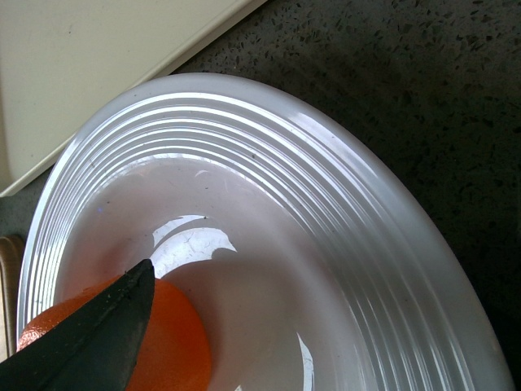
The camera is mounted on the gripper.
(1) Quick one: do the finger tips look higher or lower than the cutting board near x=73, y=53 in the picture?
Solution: Lower.
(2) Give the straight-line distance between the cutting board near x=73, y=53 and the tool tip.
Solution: 7.7 inches.
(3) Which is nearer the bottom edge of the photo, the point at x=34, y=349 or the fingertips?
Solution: The point at x=34, y=349.
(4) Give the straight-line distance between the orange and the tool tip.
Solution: 2.2 inches.
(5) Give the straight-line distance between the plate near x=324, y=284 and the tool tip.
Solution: 0.5 inches.
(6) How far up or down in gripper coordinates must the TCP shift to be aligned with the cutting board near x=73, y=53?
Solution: 1.9 inches up.
